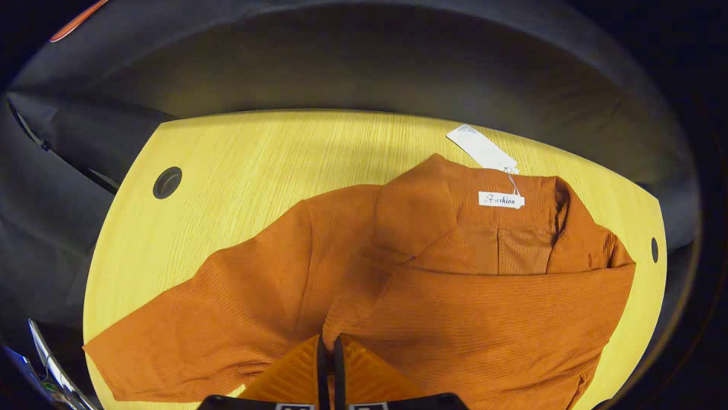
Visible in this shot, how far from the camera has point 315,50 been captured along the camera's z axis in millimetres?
189

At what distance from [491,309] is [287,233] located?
0.20 meters

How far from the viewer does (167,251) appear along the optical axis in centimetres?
21.2

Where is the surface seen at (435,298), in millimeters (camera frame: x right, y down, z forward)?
(60, 83, 179)

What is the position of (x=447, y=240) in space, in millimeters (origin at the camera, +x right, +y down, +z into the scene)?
(73, 33, 203)

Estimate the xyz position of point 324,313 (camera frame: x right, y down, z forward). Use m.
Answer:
(-0.030, 0.100, 0.180)

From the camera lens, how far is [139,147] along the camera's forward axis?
1.119 feet

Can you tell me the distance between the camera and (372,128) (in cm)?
29.2

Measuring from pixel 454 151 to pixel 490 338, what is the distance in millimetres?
225

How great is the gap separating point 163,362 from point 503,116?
1.657ft

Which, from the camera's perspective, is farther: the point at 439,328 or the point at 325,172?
the point at 325,172

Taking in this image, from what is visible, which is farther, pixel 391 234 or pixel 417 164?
pixel 417 164

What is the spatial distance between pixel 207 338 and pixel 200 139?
12.26 inches

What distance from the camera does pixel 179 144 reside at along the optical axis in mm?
301

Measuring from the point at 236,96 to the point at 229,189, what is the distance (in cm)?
15.3

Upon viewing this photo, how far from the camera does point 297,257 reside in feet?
0.66

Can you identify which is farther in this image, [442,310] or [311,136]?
[311,136]

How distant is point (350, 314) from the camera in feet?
0.54

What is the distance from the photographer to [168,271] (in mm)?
199

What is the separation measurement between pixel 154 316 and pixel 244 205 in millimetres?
183

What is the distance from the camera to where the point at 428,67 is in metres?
0.20
